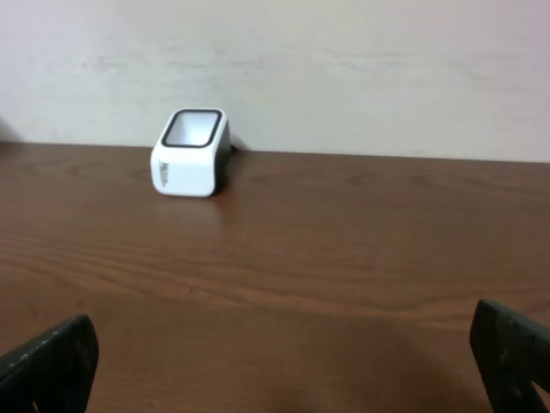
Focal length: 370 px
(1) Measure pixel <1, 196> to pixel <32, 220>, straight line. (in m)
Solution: 0.108
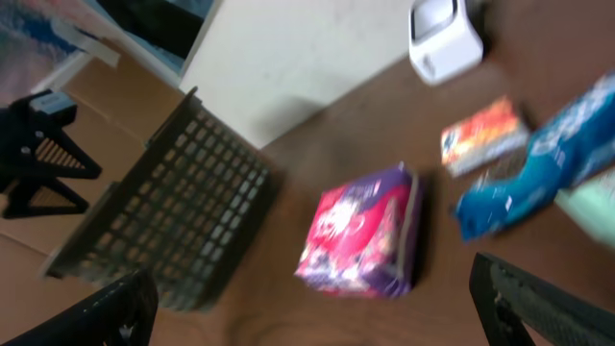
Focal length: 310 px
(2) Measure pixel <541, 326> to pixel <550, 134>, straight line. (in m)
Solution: 0.213
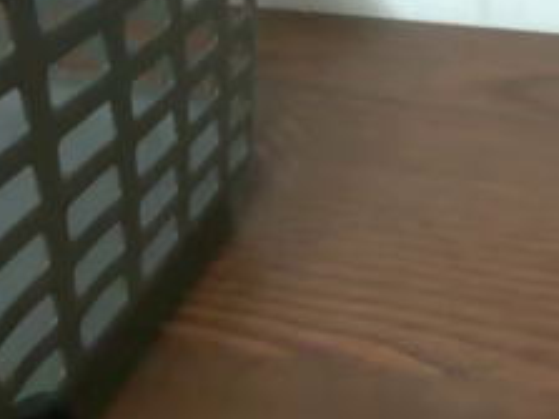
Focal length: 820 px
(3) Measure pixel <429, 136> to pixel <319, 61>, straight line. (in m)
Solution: 0.124
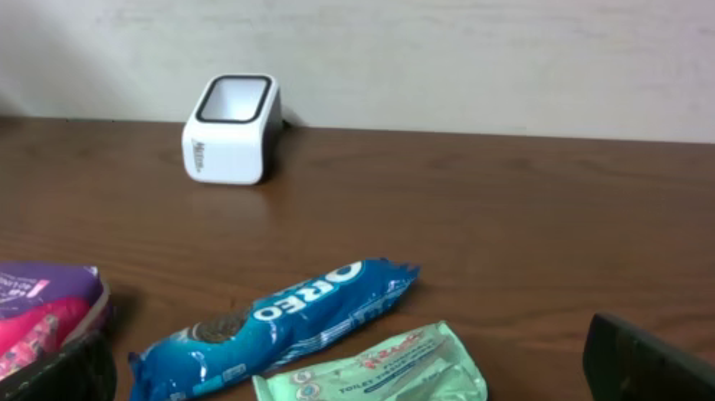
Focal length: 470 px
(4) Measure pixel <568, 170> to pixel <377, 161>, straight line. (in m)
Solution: 0.208
